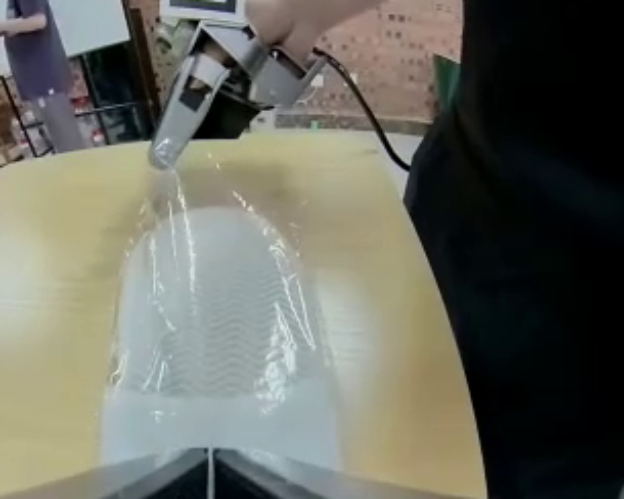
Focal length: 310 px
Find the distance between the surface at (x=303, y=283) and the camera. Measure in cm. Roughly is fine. 21 centimeters.
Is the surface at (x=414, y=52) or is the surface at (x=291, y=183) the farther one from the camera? The surface at (x=414, y=52).
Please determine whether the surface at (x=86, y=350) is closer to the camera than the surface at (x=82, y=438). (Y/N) N.
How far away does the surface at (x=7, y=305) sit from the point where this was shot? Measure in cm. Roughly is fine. 16 centimeters.
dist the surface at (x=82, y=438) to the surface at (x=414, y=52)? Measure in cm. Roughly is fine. 282 centimeters.
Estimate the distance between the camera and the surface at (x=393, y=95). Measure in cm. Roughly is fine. 246 centimeters.
